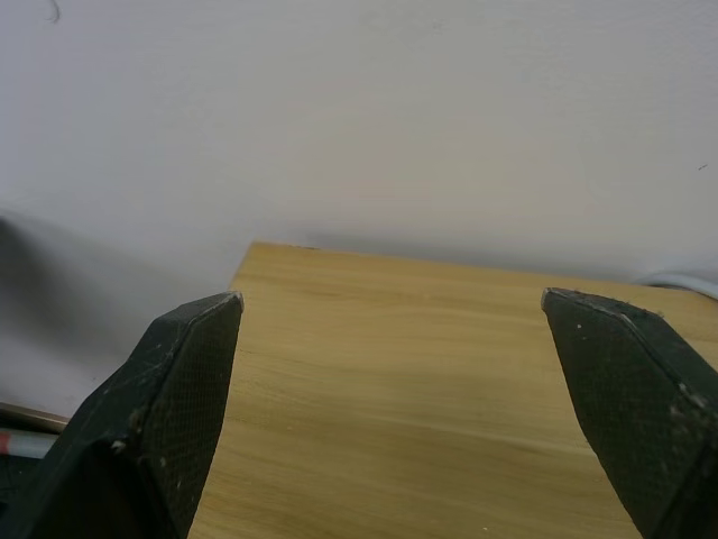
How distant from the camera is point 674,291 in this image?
266mm

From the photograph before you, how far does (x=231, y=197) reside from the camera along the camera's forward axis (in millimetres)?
318

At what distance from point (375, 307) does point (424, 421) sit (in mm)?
85

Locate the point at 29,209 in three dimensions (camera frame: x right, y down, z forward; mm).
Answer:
(-291, -52, 391)

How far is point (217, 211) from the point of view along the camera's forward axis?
1.089 ft

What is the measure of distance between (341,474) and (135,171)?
0.26m

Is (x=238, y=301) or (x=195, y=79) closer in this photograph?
(x=238, y=301)

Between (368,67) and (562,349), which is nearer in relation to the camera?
(562,349)

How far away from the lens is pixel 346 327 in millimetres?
266

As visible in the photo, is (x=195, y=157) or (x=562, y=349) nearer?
(x=562, y=349)

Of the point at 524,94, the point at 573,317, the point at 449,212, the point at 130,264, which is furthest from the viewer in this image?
the point at 130,264

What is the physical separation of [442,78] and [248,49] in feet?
0.35

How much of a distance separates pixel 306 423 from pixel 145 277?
275 millimetres

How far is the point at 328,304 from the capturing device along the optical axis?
0.28 m

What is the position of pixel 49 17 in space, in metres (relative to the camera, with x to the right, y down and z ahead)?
(-0.180, -0.146, 0.258)

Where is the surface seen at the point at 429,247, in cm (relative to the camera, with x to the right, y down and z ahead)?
(4.8, -1.4, 30.1)

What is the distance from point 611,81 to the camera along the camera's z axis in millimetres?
206

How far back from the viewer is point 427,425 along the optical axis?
211 mm

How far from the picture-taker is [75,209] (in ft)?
1.23

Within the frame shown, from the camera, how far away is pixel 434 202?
278mm

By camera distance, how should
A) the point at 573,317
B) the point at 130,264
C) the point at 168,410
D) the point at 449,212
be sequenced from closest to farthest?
1. the point at 168,410
2. the point at 573,317
3. the point at 449,212
4. the point at 130,264

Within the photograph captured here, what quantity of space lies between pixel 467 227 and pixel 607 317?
0.21 m
